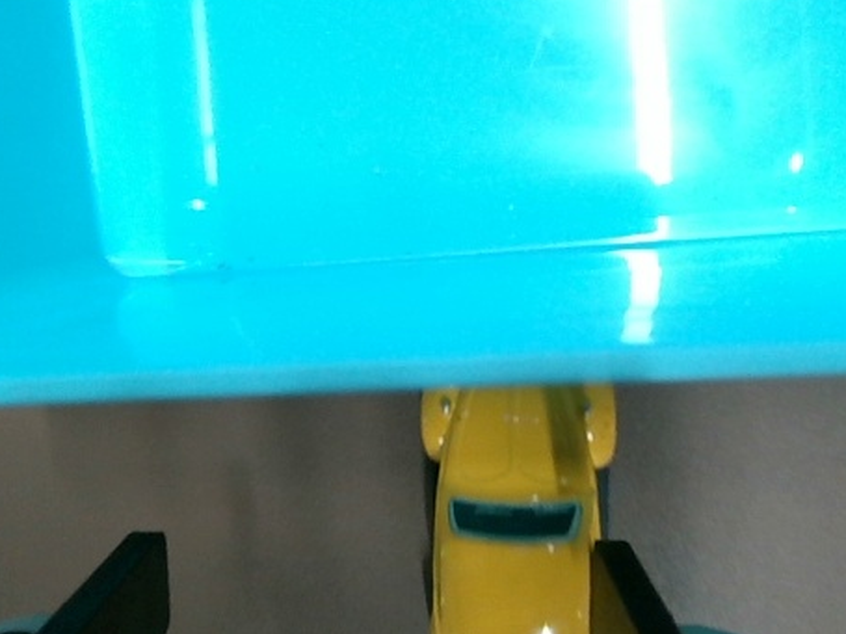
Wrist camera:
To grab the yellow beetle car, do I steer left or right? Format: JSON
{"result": "right"}
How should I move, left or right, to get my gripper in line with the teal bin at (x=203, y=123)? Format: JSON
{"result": "left"}
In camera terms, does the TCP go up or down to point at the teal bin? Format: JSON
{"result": "up"}
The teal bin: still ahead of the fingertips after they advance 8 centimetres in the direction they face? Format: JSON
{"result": false}
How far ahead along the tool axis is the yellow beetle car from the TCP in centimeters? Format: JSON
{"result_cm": 1}
